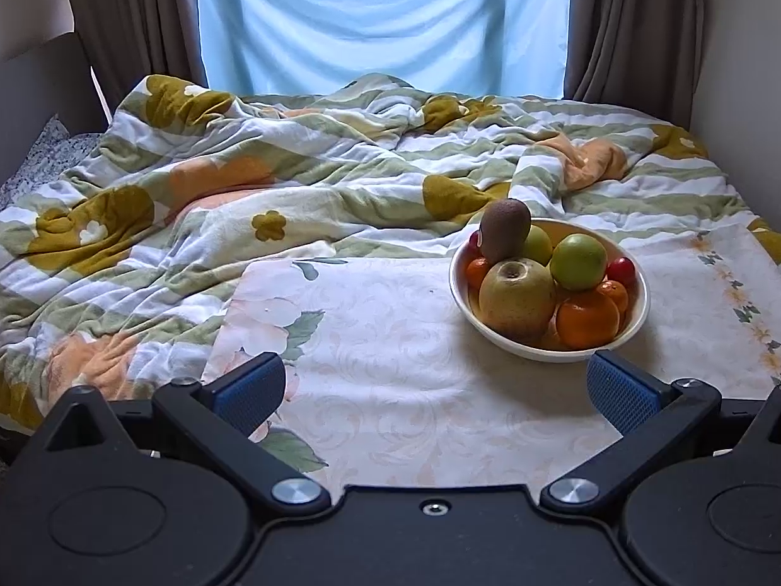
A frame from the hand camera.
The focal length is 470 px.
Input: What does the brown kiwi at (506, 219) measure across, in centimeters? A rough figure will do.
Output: 4 cm
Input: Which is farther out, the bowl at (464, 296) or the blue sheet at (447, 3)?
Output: The blue sheet
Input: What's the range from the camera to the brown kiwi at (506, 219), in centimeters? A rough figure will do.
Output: 42 cm
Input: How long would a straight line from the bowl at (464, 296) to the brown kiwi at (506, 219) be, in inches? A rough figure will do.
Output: 3 in
